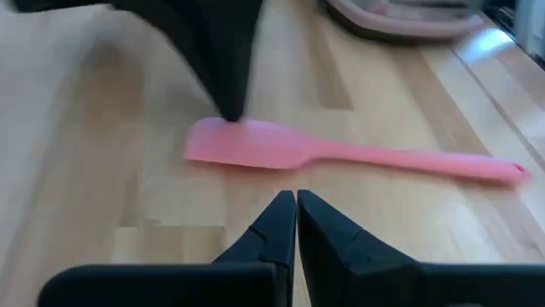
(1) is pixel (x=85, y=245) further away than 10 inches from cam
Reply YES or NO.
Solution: NO
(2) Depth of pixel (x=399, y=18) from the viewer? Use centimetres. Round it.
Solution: That's 26 centimetres.
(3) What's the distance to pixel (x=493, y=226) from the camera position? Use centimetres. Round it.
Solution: That's 17 centimetres.
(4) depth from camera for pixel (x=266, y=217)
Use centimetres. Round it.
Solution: 8 centimetres, roughly.
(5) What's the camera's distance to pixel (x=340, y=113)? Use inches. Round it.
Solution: It's 8 inches away.
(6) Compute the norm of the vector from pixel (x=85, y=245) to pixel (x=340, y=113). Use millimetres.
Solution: Just about 155 millimetres.
